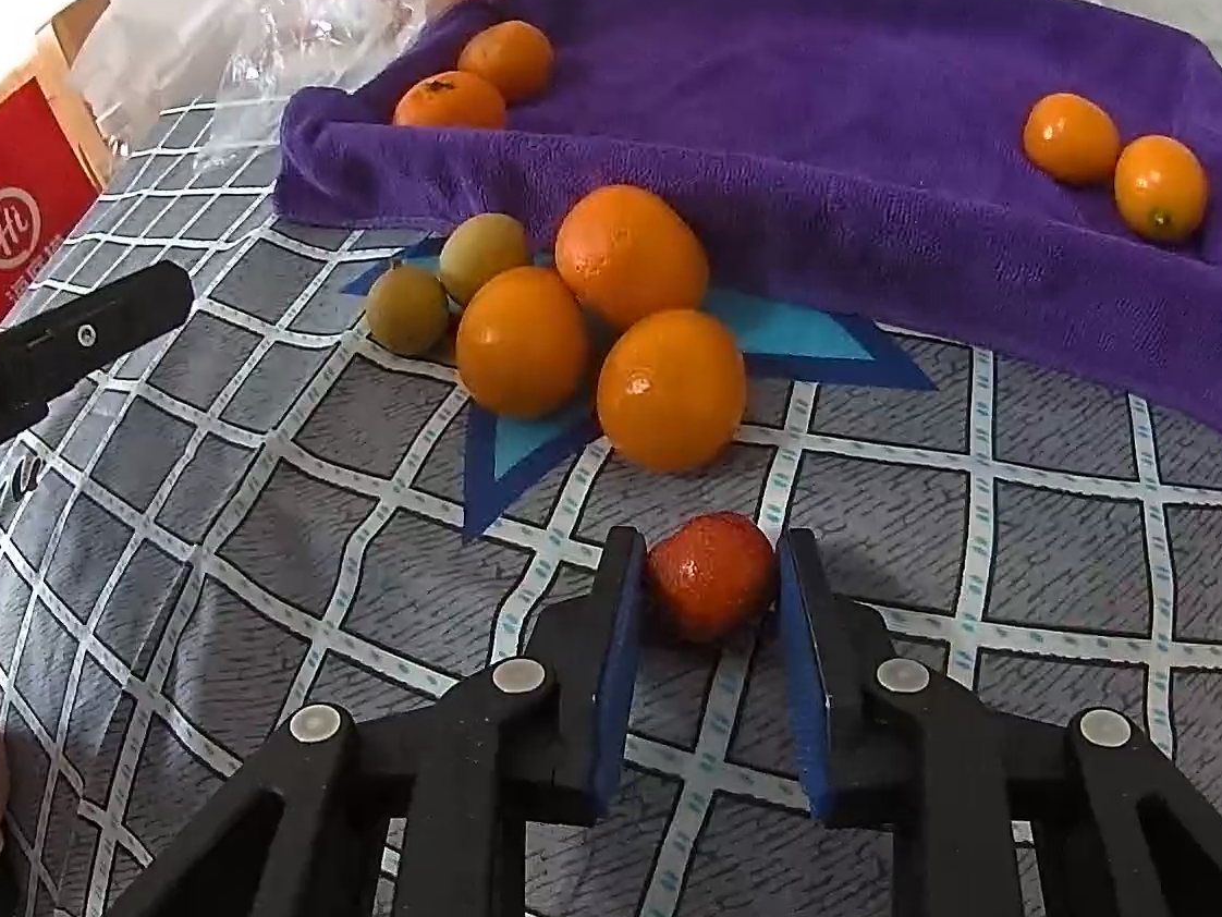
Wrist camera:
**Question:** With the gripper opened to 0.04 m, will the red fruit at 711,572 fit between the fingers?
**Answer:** Yes.

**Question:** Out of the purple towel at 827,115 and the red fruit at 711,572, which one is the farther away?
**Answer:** Probably the purple towel.

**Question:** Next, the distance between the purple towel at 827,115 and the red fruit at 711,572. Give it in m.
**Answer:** Roughly 0.182 m in a straight line.

